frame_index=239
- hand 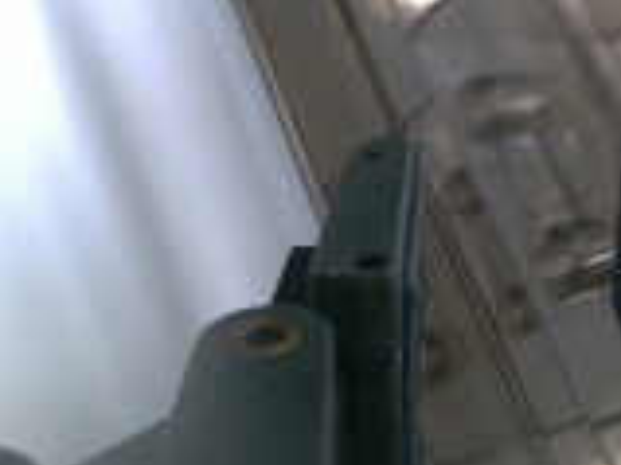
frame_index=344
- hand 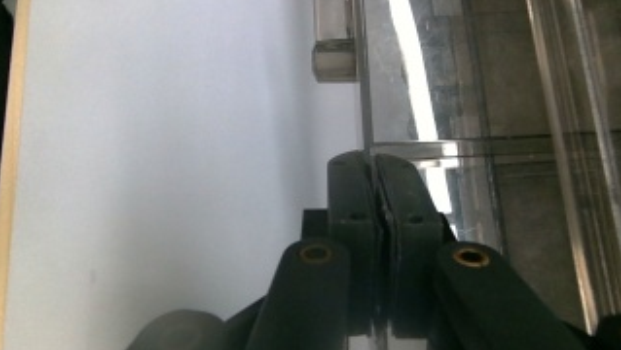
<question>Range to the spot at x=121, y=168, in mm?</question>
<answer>~198 millimeters.</answer>
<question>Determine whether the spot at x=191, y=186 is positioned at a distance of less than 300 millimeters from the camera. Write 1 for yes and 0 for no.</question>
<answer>1</answer>
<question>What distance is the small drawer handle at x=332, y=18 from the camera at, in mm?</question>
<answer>~161 millimeters.</answer>
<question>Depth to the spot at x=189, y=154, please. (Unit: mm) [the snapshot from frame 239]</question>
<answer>~206 millimeters.</answer>
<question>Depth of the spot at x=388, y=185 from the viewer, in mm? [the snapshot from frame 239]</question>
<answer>~91 millimeters.</answer>
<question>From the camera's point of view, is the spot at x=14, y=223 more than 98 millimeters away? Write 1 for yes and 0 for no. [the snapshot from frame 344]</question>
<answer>1</answer>
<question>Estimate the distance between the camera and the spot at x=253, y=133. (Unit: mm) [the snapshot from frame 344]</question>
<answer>~197 millimeters.</answer>
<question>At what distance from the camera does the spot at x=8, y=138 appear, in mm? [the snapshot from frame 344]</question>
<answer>~204 millimeters.</answer>
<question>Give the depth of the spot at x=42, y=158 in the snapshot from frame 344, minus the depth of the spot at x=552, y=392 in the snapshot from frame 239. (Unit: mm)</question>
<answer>33 millimeters.</answer>
